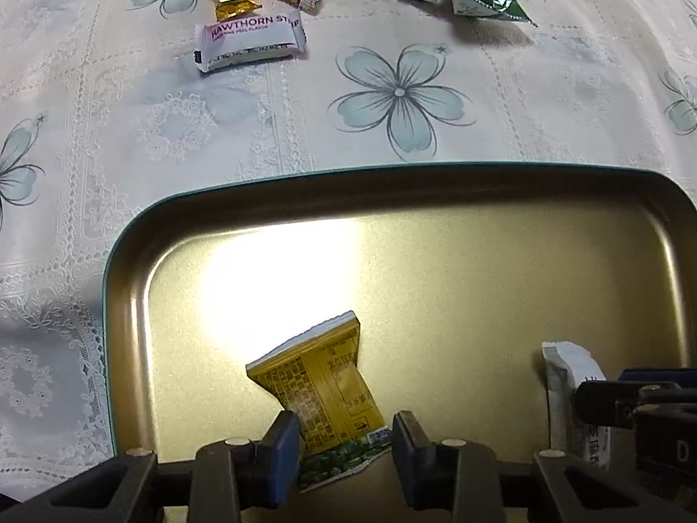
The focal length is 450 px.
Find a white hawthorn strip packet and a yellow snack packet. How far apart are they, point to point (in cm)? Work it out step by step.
White hawthorn strip packet: at (268, 36), depth ≈ 21.6 cm
Yellow snack packet: at (312, 371), depth ≈ 17.9 cm
Gap in the image plane ≈ 18.3 cm
Depth gap = 21.6 − 17.9 = 3.7 cm
Straight-line distance = √(gap in the image plane² + depth gap²) = √(18.3² + 3.7²) = 18.7 cm
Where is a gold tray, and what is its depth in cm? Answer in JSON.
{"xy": [460, 268], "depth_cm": 21.4}
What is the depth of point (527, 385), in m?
0.21
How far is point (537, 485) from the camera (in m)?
0.09
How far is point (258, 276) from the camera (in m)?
0.21
